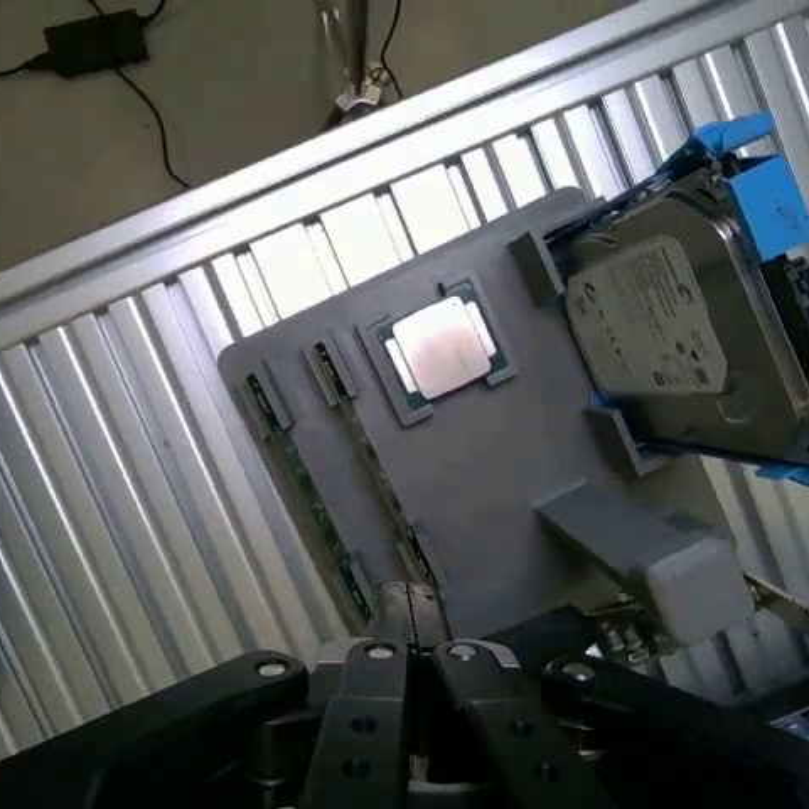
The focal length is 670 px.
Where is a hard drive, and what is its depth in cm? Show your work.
Pixel: (690, 337)
Edge pixels: (641, 199), (771, 460)
Size in pixels = sqrt((771 - 641)^2 + (460 - 199)^2) = 292 px
Actual size ≈ 10.0 cm
Distance from the camera = focal length * actual size / size in pixels = 670 * 10.0 / 292 = 22.9 cm
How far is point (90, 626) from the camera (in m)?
0.357
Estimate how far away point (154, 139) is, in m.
1.161
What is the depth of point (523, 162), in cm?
34.5
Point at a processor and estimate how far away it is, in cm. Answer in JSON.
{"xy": [447, 354], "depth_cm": 32.7}
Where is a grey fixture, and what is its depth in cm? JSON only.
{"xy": [506, 489], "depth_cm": 34.4}
